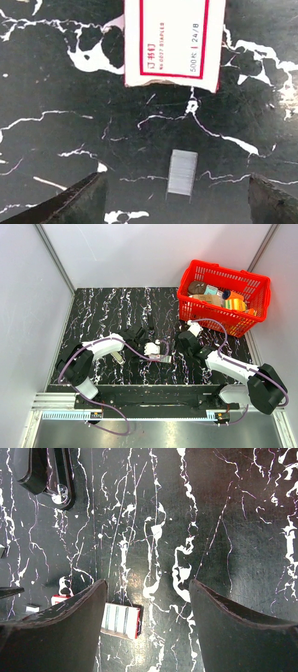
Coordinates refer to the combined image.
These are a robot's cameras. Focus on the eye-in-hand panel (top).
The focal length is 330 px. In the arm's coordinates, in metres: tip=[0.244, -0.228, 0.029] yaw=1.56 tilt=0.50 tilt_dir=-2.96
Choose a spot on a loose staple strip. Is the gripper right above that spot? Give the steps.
Loose staple strip: at (181, 173)
Going straight down, the gripper lands at: (180, 164)
Error right in the image ≈ 0.000 m
Error up in the image ≈ -0.006 m
Image right, in the arm's axes = (cos(yaw), sin(yaw)) = (cos(1.56), sin(1.56)) = (0.011, 1.000)
Image up, in the arm's axes = (-sin(yaw), cos(yaw)) = (-1.000, 0.011)
Move = error right * image right + error up * image up = 0.000 * (0.011, 1.000) + (-0.006) * (-1.000, 0.011) = (0.006, 0.000) m
New position = tip + move = (0.244, -0.228) + (0.006, 0.000) = (0.250, -0.228) m
Distance to move = sqrt(0.006^2 + 0.000^2) = 0.006 m
Lined up (within 0.02 m)? 0.006 < 0.02, so yes
